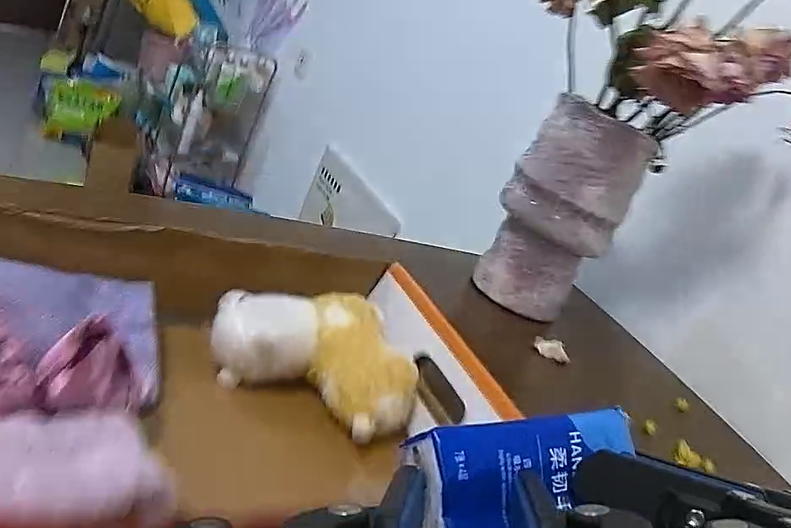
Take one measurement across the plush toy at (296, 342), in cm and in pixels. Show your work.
True size ~ 12.9 cm
Opposite edges: (219, 309), (414, 393)
Size in the image = sqrt((414 - 219)**2 + (393 - 309)**2) = 212 px
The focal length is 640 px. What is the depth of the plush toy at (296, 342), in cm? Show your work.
Depth = focal length * true size / size in the image = 640 * 12.9 / 212 = 38.9 cm
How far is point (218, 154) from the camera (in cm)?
192.3
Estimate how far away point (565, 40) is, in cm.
97.7
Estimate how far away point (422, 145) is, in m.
1.244
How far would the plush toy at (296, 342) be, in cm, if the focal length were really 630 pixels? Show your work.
Depth = focal length * true size / size in the image = 630 * 12.9 / 212 = 38.3 cm
